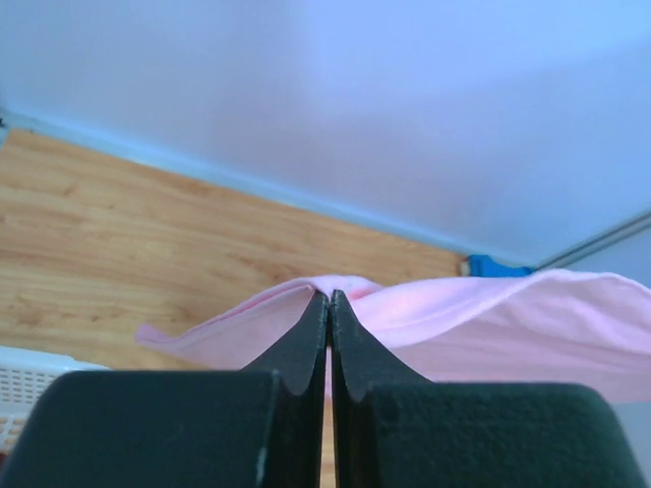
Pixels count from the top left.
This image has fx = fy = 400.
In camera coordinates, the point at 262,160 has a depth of 68.9 cm.
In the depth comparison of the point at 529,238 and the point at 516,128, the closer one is the point at 516,128.
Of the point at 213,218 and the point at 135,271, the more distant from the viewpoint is the point at 213,218.
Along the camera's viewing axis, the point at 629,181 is 75.2 cm out.
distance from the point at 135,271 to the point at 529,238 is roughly 83.0 cm
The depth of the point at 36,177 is 56.1 cm.
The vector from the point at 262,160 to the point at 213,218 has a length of 13.2 cm.
